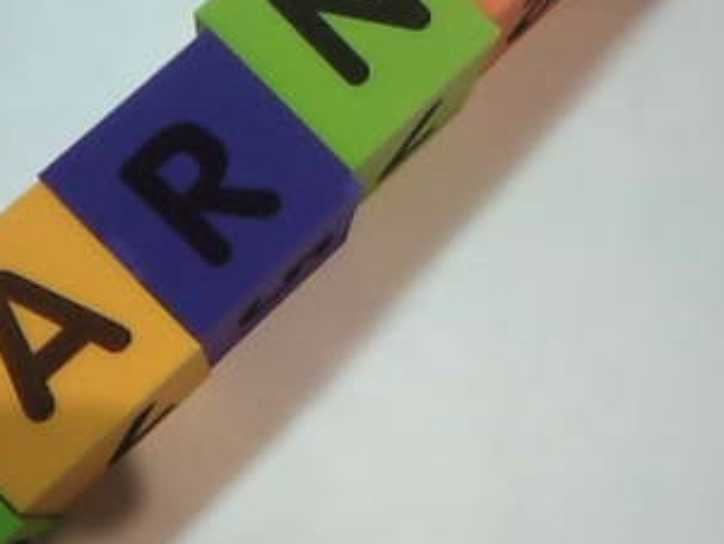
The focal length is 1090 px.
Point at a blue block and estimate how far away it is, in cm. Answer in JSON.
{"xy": [205, 186], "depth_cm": 21.5}
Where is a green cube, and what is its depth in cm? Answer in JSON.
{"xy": [345, 18], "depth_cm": 22.6}
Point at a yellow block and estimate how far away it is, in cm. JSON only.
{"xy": [34, 350], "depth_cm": 20.5}
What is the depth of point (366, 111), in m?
0.223
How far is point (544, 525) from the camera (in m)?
0.284
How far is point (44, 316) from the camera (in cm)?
20.7
